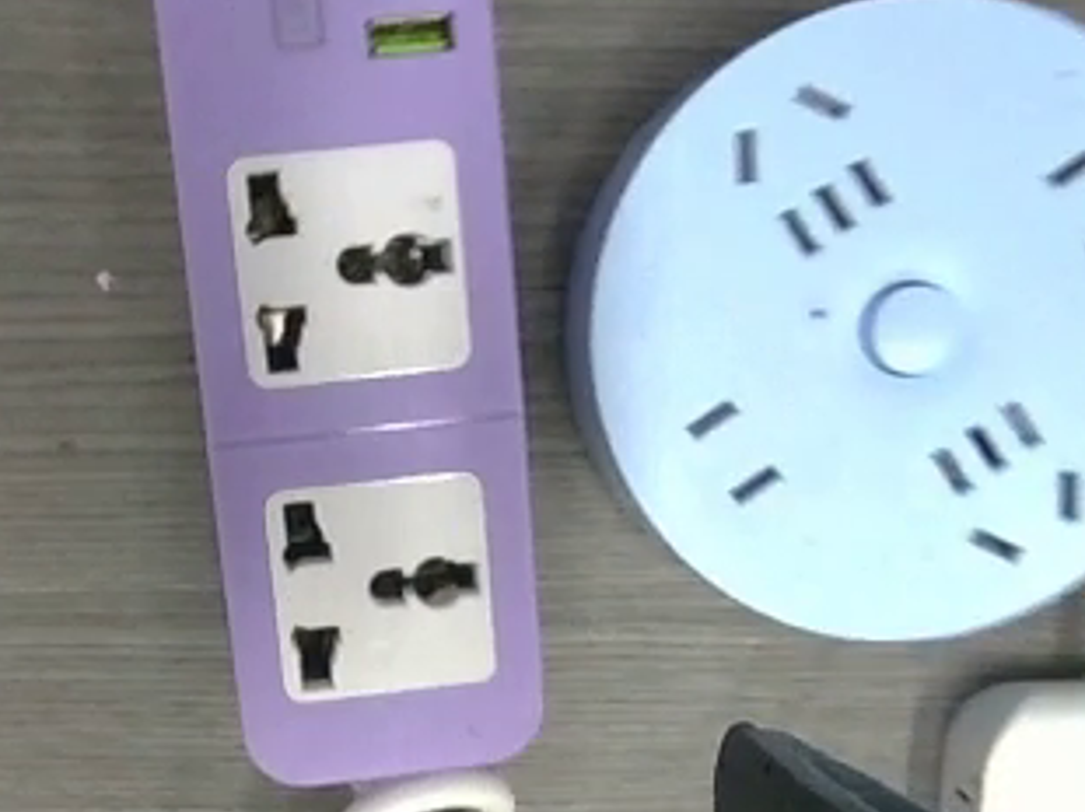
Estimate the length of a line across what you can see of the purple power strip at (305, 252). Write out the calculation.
Actual size ≈ 4.8 cm
Edge pixels: (185, 262), (510, 235)
Apparent size = sqrt((510 - 185)^2 + (262 - 235)^2) = 326 px
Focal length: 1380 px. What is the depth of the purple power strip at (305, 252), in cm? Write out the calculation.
Depth = focal length * actual size / apparent size = 1380 * 4.8 / 326 = 20.3 cm
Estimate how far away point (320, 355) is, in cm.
20.6
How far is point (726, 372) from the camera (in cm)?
21.3
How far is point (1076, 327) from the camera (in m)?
0.211
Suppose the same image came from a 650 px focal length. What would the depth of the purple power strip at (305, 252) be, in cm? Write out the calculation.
Depth = focal length * actual size / apparent size = 650 * 4.8 / 326 = 9.6 cm
